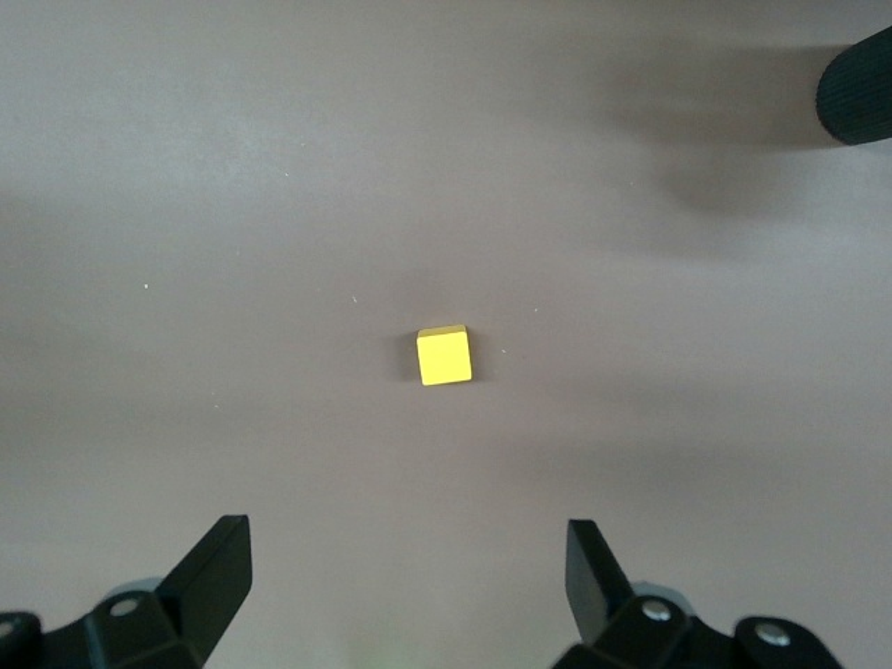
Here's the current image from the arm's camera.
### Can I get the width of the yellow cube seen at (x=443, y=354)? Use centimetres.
4.9 centimetres.

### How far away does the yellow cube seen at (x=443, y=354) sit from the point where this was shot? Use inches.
21.0 inches.

